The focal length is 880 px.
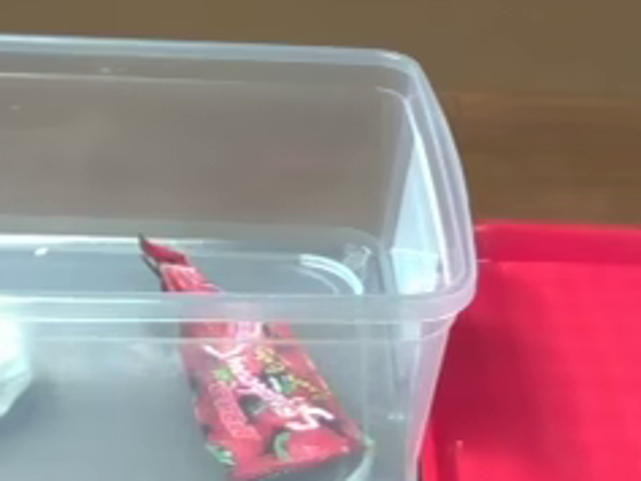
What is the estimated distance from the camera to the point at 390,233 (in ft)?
1.31

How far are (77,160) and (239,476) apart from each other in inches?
7.14

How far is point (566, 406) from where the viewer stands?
1.157ft

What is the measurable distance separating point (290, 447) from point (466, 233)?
10.6 centimetres

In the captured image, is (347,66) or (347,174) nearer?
(347,66)

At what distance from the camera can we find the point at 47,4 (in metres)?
0.60

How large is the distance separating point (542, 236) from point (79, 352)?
0.857 feet

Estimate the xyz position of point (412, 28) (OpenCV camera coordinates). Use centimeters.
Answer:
(6.4, -14.7, 60.0)

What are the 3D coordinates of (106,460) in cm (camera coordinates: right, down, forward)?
(-7.4, 7.7, 31.5)

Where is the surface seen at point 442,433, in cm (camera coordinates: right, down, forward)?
(4.7, 7.4, 33.7)

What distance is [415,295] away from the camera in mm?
238

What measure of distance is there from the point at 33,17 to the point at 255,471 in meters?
0.42

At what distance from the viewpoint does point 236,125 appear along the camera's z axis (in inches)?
15.65

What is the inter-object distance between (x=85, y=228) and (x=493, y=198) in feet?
0.73

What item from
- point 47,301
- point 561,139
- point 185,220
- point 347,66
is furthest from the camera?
point 561,139

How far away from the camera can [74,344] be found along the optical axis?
0.781 ft

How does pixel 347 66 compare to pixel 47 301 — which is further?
pixel 347 66

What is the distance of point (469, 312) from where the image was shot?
15.80 inches

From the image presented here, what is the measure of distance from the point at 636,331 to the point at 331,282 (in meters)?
0.14

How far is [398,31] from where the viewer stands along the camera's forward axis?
0.60 metres

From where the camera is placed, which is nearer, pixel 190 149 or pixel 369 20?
pixel 190 149

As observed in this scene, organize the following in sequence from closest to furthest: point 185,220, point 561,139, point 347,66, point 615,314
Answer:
point 347,66
point 615,314
point 185,220
point 561,139

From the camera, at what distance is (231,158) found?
40.8 centimetres
